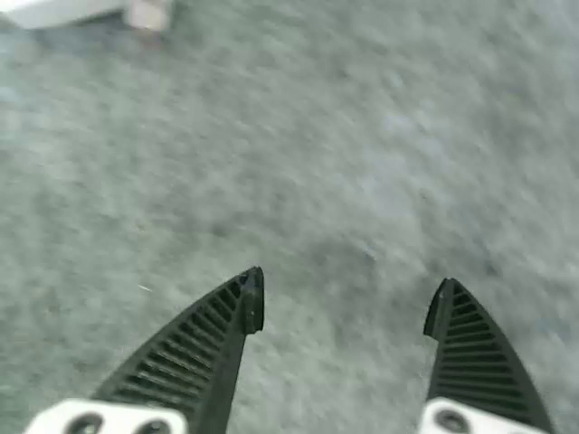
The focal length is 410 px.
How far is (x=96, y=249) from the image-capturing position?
6.66 inches

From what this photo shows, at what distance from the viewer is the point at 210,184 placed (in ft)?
0.57

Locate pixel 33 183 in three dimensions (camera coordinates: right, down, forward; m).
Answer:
(-0.113, -0.015, 0.174)

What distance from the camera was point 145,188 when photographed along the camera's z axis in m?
0.17

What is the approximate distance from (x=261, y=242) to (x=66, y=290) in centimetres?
8.1

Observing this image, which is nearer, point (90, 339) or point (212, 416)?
point (212, 416)

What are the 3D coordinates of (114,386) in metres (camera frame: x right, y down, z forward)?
(-0.037, 0.034, 0.082)

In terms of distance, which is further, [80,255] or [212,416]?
[80,255]

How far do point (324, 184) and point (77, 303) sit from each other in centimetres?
11.2

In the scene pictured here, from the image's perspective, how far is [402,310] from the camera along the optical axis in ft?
0.55

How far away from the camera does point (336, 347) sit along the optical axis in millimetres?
166

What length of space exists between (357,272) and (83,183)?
0.12 m

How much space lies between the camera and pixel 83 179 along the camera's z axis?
174mm

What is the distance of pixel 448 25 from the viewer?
0.621ft

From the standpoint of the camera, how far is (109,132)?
178mm

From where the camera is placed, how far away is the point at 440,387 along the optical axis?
91mm

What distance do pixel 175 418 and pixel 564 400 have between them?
165mm

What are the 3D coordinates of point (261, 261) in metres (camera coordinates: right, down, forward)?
(-0.015, 0.018, 0.170)

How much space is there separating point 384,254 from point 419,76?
8.3cm

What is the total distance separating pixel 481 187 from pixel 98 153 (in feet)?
0.55

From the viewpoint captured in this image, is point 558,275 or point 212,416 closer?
point 212,416
